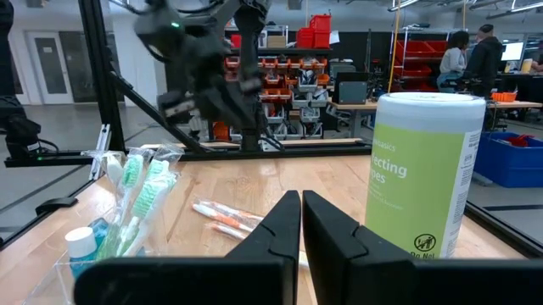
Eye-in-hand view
<question>hey which is further back, the point at x=311, y=19 or the green canister @ x=423, y=173</question>
<answer>The point at x=311, y=19 is further away.</answer>
<question>Judging from the image, how far is the point at x=311, y=19 from the green canister @ x=423, y=173?</question>
<answer>Roughly 215.8 centimetres in a straight line.</answer>
<question>What is the distance between the camera and the point at x=25, y=28?</question>
<answer>The camera is 421.7 centimetres from the point at x=25, y=28.</answer>
<question>What's the distance between the point at x=230, y=146 and the point at x=25, y=28?</question>
<answer>~538.7 centimetres</answer>
<question>How far does the point at x=265, y=160 lie from the point of view of this shot?</question>
<answer>About 73.4 centimetres from the camera.</answer>
